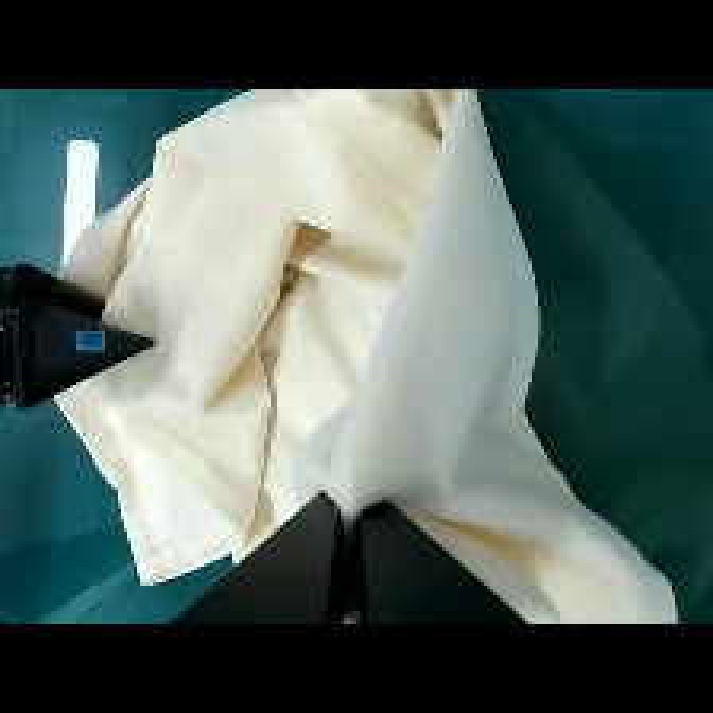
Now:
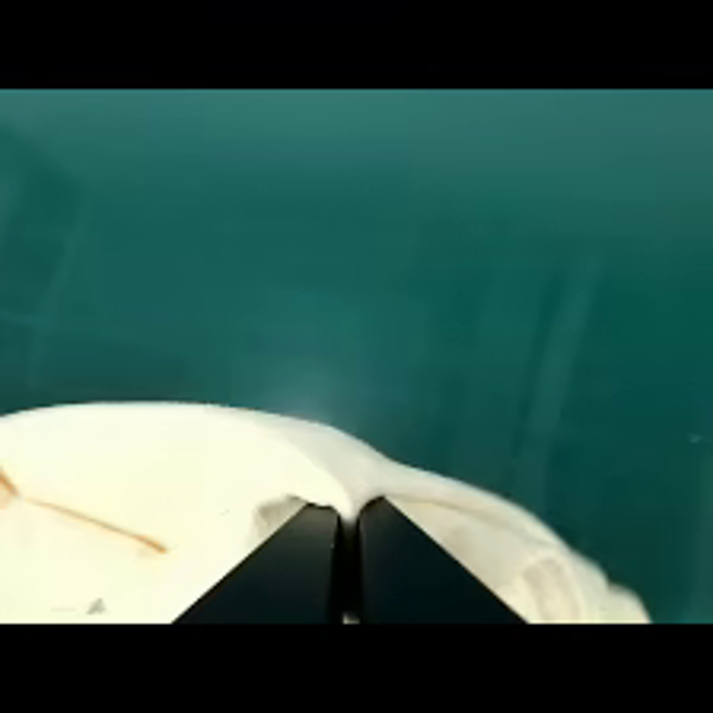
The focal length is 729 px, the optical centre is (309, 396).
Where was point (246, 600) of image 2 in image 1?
on the gripper
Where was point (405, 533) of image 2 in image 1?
on the gripper
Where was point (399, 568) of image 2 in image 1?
on the gripper
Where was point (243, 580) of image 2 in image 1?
on the gripper
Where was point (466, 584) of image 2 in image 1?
on the gripper
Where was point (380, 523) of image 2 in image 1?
on the gripper
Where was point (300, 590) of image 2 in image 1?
on the gripper
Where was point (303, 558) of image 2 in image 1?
on the gripper
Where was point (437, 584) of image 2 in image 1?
on the gripper
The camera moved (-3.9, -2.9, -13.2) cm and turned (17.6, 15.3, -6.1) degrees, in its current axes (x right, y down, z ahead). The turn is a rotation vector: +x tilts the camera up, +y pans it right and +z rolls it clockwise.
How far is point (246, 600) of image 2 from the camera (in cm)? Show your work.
Match in image 1: it moves with the camera, so can't triangulate
Depth by eye ≈ 11.1 cm
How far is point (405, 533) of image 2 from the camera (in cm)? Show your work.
Match in image 1: it moves with the camera, so can't triangulate
Depth by eye ≈ 13.4 cm
